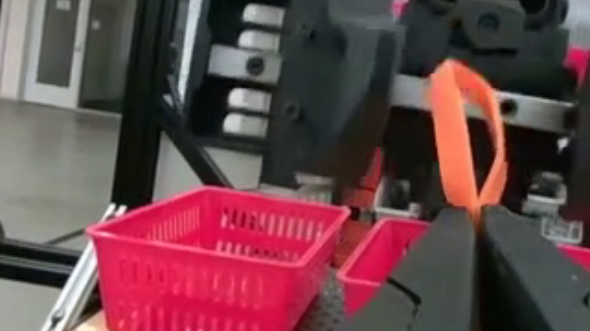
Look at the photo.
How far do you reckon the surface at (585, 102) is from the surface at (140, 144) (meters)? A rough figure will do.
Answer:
0.60 m.
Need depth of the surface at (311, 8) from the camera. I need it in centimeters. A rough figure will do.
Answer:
17 cm.
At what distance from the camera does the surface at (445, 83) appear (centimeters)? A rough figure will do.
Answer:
11 cm.
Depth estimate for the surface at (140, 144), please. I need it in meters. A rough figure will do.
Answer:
0.70 m.
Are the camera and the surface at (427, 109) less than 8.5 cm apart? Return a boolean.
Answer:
False
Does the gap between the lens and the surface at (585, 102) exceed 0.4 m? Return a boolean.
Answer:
False
